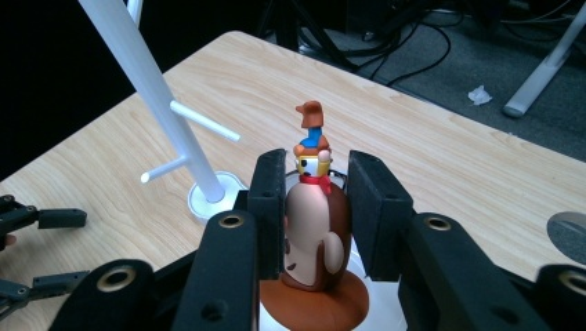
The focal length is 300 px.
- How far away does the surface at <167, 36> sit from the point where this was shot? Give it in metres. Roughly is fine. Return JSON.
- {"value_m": 1.04}
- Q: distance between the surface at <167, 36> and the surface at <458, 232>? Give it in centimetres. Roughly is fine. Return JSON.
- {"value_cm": 117}
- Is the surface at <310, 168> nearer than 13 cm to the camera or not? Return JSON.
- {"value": true}
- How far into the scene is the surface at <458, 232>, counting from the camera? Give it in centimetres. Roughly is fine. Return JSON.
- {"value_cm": 7}
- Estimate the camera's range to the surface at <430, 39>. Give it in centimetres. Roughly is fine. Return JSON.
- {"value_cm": 147}
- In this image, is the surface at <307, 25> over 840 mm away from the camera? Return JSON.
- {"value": true}
